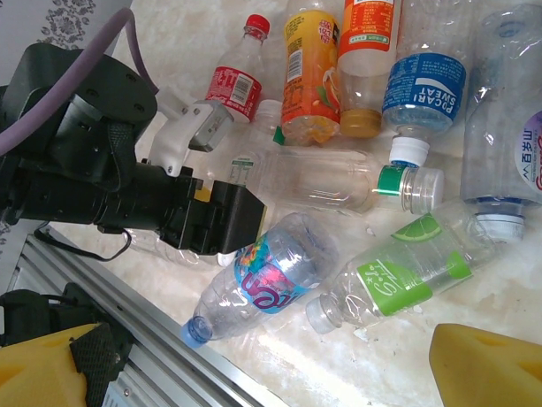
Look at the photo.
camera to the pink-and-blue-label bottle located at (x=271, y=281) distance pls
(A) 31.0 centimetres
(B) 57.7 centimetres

A

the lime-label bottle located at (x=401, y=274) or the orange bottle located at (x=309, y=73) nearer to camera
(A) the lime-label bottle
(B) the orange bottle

A

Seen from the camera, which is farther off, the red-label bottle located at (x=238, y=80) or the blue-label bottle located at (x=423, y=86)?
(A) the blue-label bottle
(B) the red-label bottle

B

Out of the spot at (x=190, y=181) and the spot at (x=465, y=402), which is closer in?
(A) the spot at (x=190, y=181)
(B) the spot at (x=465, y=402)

B

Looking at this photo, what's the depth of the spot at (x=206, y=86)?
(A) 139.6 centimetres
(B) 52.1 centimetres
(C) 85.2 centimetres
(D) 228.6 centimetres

B

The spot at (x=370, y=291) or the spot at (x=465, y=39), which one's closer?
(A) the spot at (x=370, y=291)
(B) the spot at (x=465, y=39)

A

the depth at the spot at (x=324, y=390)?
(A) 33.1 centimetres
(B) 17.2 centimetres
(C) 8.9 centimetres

A

